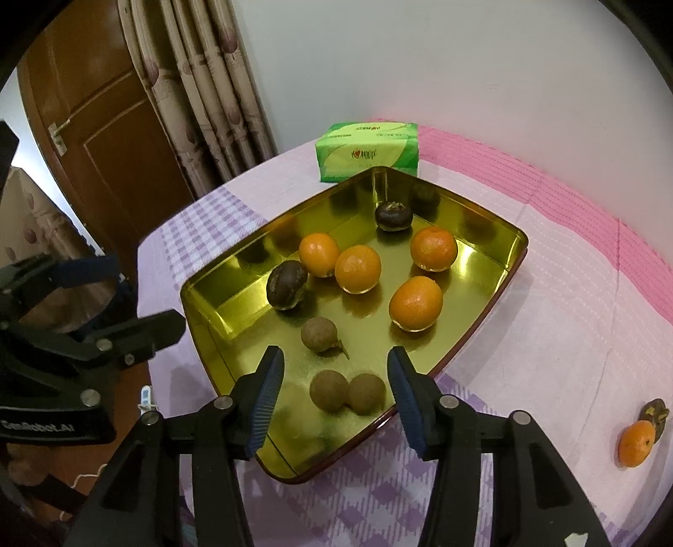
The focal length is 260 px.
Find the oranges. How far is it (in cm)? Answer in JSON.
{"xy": [415, 303], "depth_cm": 16.3}
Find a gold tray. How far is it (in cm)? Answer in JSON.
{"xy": [449, 328], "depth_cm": 17.8}
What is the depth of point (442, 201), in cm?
21.7
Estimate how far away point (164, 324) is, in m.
0.101
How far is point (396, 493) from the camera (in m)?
0.115
